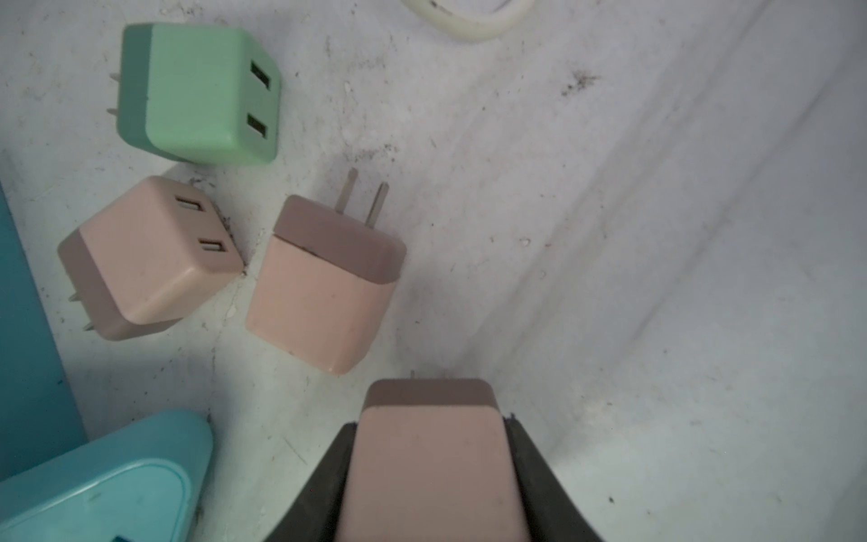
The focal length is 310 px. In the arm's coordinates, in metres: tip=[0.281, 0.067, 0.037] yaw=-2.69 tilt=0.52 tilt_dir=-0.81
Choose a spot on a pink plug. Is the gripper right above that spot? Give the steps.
Pink plug: pixel (430, 459)
Going straight down, the gripper lands at: (424, 435)
Gap right in the image ~ 0.005 m
Gap up in the image ~ 0.005 m (measured parallel to the ground, though from here the point appears below the landing spot)
Image right, in the arm's axes = (cos(yaw), sin(yaw)) = (cos(-2.69), sin(-2.69)) = (-0.900, -0.436)
Image up, in the arm's axes = (-sin(yaw), cos(yaw)) = (0.436, -0.900)
Move = gap right * image right + gap up * image up = 0.005 * (-0.900, -0.436) + 0.005 * (0.436, -0.900) = (-0.002, -0.007) m
Target = tip + move = (0.281, 0.067) + (-0.002, -0.007) = (0.279, 0.060) m
Length of the move = sqrt((-0.002)**2 + (-0.007)**2) = 0.007 m
Lined up (within 0.02 m)? 0.007 < 0.02, so yes
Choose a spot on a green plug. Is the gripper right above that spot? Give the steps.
Green plug: pixel (198, 93)
Going straight down, the gripper lands at: (424, 435)
Gap right in the image ~ -0.078 m
Gap up in the image ~ 0.105 m
Image right, in the arm's axes = (cos(yaw), sin(yaw)) = (cos(-2.69), sin(-2.69)) = (-0.900, -0.436)
Image up, in the arm's axes = (-sin(yaw), cos(yaw)) = (0.436, -0.900)
Move = gap right * image right + gap up * image up = -0.078 * (-0.900, -0.436) + 0.105 * (0.436, -0.900) = (0.116, -0.060) m
Target = tip + move = (0.281, 0.067) + (0.116, -0.060) = (0.397, 0.007) m
Length of the move = sqrt(0.116**2 + (-0.060)**2) = 0.131 m
Lined up (within 0.02 m)? 0.131 >= 0.02, so no
